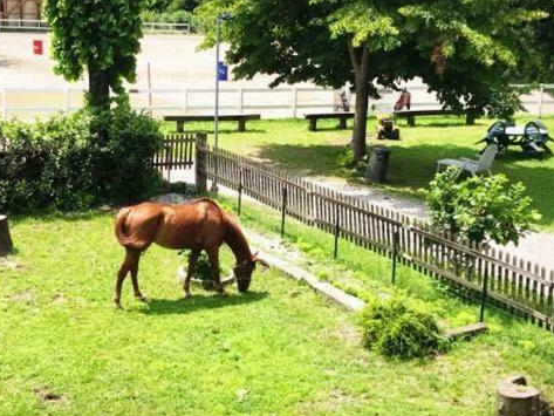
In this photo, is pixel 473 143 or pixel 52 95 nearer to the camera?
pixel 473 143

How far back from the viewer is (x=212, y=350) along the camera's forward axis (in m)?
9.01

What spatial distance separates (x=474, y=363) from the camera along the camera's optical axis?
9.00m

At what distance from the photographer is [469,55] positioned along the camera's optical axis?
16.3 meters

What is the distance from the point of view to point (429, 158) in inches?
861

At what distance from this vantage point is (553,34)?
124ft

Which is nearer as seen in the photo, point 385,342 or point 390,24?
point 385,342

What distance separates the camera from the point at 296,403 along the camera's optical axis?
25.8 feet

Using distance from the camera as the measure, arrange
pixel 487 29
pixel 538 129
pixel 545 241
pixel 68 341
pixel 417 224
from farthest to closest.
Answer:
pixel 538 129 → pixel 487 29 → pixel 545 241 → pixel 417 224 → pixel 68 341

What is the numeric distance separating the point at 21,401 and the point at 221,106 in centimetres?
2174

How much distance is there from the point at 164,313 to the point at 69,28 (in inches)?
319

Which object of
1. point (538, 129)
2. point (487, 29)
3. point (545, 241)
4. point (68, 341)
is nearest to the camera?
point (68, 341)

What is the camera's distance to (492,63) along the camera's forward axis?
1670 centimetres

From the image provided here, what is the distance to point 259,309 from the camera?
1038cm

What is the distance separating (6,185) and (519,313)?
9.65 meters

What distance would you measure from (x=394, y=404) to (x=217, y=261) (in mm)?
3771

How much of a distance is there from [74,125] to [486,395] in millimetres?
9991

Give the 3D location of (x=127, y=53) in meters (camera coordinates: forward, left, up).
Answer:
(16.00, 3.25, 3.35)

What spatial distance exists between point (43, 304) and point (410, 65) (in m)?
11.9

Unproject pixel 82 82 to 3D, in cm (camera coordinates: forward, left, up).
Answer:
(3165, 838, 540)

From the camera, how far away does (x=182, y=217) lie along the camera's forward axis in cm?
1031

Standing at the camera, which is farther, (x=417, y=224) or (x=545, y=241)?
(x=545, y=241)

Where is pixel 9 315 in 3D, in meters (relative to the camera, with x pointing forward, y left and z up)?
(9.80, 3.60, -1.45)
